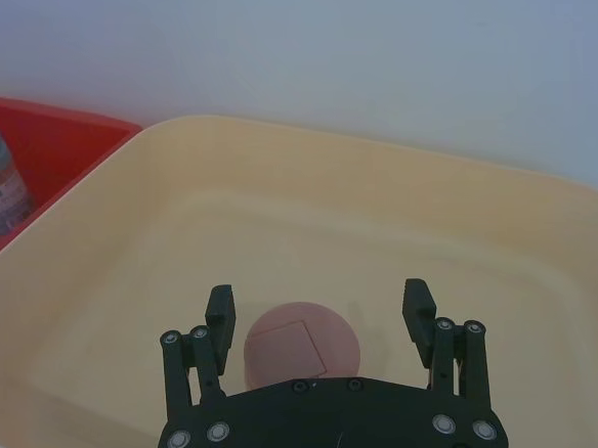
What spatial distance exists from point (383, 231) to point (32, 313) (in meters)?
0.244

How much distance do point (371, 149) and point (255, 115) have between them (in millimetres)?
103

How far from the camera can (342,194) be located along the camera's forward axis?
0.322 meters

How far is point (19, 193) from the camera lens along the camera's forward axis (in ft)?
0.976

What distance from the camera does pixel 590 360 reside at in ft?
0.830

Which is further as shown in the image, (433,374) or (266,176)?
(266,176)

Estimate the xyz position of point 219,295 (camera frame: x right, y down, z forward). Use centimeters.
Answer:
(-3.2, 2.9, 16.4)

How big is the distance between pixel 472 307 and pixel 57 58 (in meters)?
0.397

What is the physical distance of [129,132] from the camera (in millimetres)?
307

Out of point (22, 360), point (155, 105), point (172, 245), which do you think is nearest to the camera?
point (22, 360)

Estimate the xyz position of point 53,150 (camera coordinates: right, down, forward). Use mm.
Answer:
(-209, -63, 342)

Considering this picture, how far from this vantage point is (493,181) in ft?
0.913

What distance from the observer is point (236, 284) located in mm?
293

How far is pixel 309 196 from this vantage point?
333 mm

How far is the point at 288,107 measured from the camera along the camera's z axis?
31.7cm

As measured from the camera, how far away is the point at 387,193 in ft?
1.016

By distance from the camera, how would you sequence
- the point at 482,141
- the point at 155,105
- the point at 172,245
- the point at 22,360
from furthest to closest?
the point at 155,105
the point at 172,245
the point at 482,141
the point at 22,360

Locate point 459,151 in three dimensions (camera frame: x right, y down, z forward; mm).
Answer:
(120, -54, 297)

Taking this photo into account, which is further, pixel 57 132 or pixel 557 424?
pixel 57 132

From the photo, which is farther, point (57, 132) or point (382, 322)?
point (57, 132)

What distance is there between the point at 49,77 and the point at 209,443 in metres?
0.385

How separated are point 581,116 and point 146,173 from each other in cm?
30.4

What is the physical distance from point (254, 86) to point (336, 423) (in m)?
0.268
